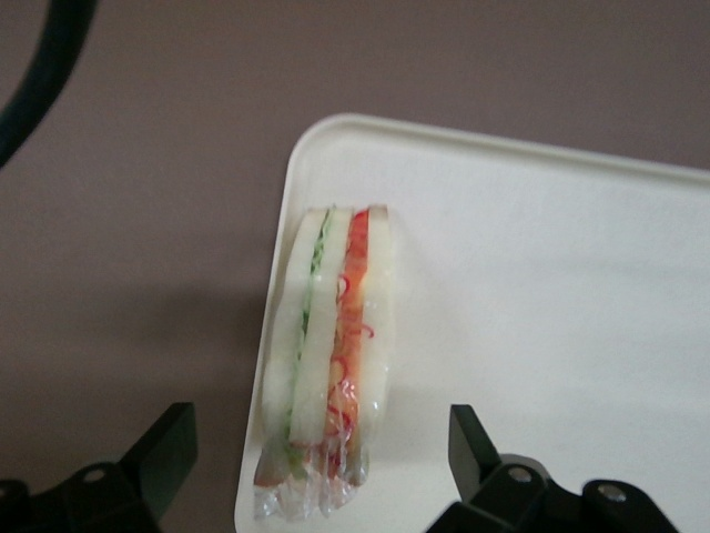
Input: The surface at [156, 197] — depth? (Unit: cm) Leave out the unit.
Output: 25
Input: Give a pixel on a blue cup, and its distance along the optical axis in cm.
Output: Not in frame.
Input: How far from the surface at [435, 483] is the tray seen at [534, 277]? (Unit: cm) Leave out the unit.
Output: 13
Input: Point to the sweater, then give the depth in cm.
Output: Not in the image.
